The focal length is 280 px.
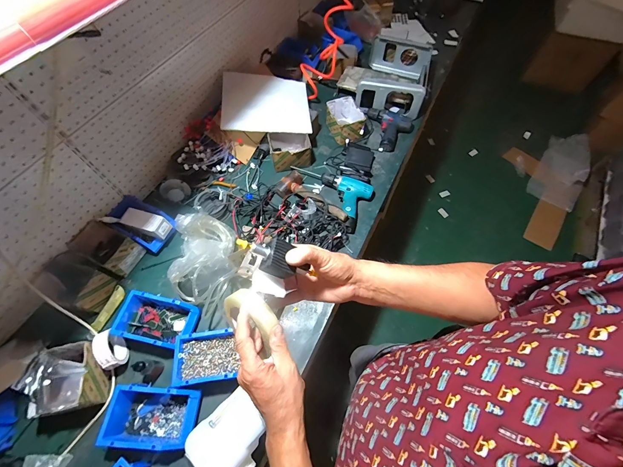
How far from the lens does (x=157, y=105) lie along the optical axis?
872 mm

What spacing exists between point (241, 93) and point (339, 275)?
0.87 metres

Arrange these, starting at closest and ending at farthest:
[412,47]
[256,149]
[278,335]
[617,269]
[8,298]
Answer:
[617,269] < [278,335] < [8,298] < [256,149] < [412,47]

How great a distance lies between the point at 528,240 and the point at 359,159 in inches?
54.86

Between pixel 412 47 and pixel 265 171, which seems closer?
pixel 265 171

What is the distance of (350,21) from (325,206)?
3.708 feet

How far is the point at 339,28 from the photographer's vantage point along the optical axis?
1328mm

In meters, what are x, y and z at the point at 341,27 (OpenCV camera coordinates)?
(0.143, -0.982, 1.328)

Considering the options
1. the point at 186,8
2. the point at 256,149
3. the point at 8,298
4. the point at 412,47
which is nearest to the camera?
the point at 8,298

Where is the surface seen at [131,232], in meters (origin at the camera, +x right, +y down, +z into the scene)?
(-0.548, -0.004, 0.853)

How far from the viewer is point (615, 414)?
13.4 centimetres

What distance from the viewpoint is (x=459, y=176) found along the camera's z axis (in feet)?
6.50

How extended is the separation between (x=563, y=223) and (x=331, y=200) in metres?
1.73

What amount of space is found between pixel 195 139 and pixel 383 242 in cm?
117.2

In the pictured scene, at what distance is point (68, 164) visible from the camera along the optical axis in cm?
71.7

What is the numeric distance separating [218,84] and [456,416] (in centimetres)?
118.4

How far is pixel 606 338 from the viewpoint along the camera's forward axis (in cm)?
18.9

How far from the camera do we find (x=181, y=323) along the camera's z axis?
29.99 inches

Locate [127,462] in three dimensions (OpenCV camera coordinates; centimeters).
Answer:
(-38.0, 47.4, 58.0)

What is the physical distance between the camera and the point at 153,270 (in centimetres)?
85.8

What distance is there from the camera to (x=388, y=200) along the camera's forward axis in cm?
175.1

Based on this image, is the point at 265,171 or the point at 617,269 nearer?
the point at 617,269

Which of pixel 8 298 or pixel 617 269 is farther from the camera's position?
pixel 8 298
